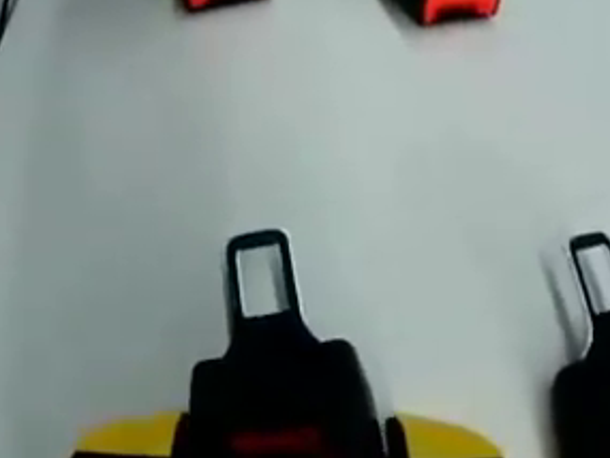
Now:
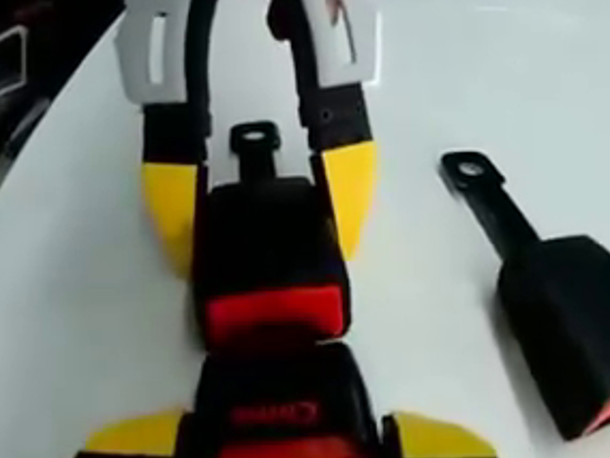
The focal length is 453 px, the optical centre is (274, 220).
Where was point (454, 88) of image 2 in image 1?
out of view
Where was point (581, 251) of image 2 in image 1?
out of view
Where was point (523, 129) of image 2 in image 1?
out of view
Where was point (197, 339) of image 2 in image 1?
[182, 10]
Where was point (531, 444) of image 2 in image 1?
[400, 32]
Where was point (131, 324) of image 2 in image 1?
[139, 15]
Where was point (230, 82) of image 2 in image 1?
out of view
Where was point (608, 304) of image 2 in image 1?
out of view
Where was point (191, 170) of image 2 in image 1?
out of view
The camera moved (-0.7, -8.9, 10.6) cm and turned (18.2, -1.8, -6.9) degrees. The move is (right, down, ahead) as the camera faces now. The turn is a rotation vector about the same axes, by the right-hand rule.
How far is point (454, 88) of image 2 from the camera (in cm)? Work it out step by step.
Same point in image 1: out of view, so can't triangulate
Depth by eye ~ 29.4 cm
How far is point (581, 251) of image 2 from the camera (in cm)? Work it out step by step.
Same point in image 1: out of view, so can't triangulate
Depth by eye ~ 14.2 cm
